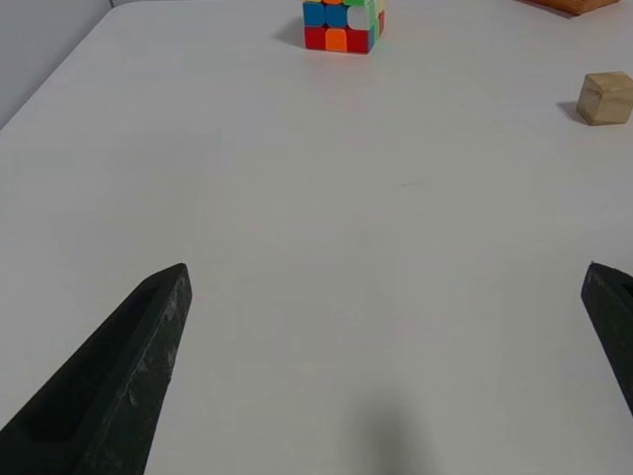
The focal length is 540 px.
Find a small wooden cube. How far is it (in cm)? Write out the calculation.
Location: (606, 98)
Endpoints: (598, 125), (616, 71)
Apparent span = sqrt((616 - 598)**2 + (125 - 71)**2) = 57 px
Actual span ~ 3.8 cm
Depth = focal length * actual span / apparent span = 540 * 3.8 / 57 = 36.0 cm
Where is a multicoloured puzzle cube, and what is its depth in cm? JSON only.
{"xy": [344, 17], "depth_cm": 45.1}
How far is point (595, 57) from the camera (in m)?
0.453
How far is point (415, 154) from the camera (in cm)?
35.8
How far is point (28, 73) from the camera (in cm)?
46.1
